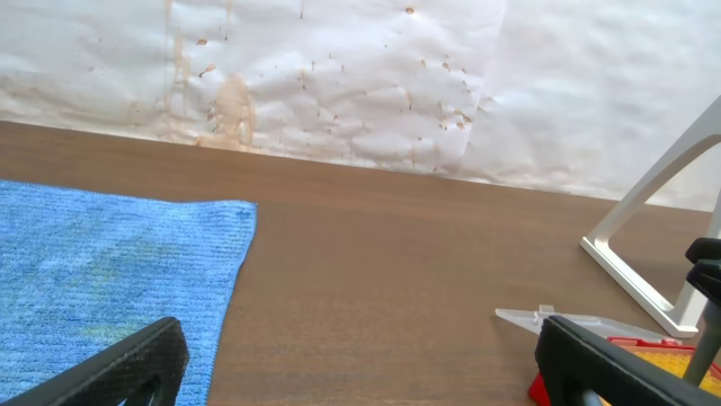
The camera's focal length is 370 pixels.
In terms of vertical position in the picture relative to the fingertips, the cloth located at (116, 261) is further up.
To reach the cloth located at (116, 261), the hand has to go left.
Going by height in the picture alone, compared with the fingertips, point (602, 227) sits higher.
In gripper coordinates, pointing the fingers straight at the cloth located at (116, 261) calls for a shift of 23.2cm to the left and 12.3cm down.
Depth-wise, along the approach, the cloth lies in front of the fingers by 19.2cm.
